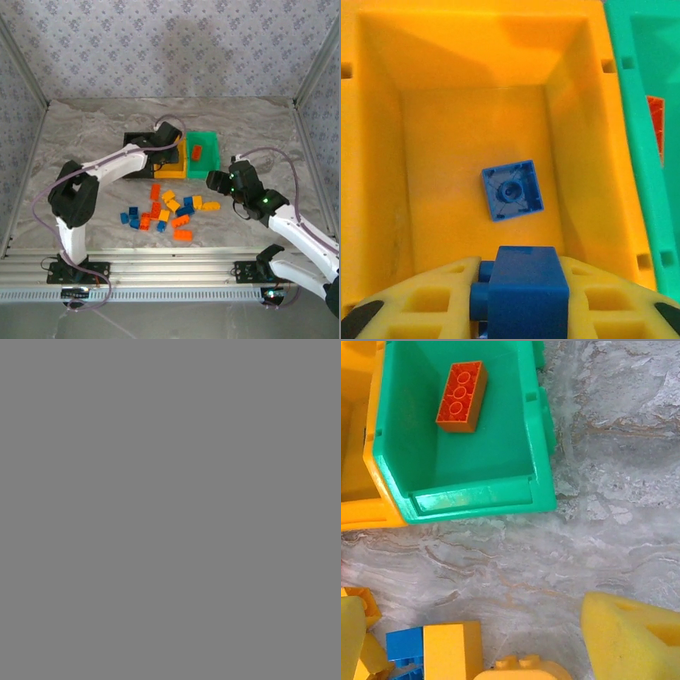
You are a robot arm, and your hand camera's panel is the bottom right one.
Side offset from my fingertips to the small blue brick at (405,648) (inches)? left by 2 in
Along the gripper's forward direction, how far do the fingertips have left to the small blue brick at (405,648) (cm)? 8 cm
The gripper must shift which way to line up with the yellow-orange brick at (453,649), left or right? left
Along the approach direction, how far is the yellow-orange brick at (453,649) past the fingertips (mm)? 69 mm
